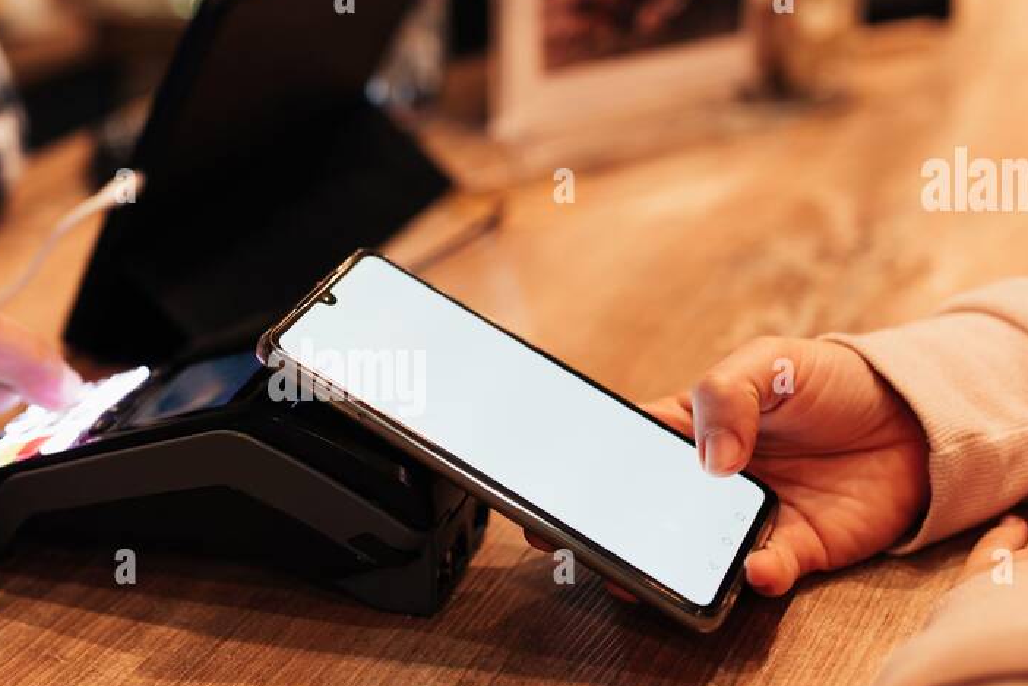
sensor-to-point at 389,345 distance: 23.4 in.
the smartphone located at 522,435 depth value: 23.1 in.
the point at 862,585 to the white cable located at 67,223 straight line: 11.9 in.
